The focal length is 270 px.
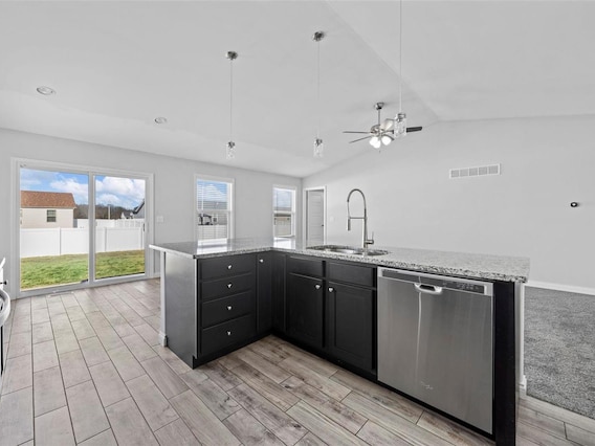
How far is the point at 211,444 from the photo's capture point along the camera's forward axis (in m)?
1.38

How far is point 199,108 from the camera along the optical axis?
3.75 metres

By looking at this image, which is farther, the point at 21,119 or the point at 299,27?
the point at 21,119

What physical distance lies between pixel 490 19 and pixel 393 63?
3.73 feet

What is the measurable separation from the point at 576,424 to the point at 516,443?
45cm

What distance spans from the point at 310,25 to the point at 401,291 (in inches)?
104

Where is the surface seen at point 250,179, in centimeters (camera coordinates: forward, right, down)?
(662, -118, -108)

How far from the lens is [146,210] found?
4.83m

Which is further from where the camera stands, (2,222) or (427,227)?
(427,227)

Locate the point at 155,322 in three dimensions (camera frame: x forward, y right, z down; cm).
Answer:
(290, -157, 110)

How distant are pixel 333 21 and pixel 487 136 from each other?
13.0 feet

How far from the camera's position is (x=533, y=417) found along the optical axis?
1.65 metres

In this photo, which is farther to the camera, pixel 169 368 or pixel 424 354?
pixel 169 368

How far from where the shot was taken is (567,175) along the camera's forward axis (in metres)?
4.48

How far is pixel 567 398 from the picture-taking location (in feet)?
5.96

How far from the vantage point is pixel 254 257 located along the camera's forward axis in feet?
7.89

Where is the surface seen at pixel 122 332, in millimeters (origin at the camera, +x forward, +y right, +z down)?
(2648, -1782, 1109)

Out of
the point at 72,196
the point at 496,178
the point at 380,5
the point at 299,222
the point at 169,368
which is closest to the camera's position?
the point at 169,368

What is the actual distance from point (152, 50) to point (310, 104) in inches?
89.4

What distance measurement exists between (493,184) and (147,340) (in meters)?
5.91

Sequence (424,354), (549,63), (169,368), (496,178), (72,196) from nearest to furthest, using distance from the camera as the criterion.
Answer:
(424,354) < (169,368) < (549,63) < (72,196) < (496,178)

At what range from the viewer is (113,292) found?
3975mm

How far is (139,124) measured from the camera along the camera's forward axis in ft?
12.9
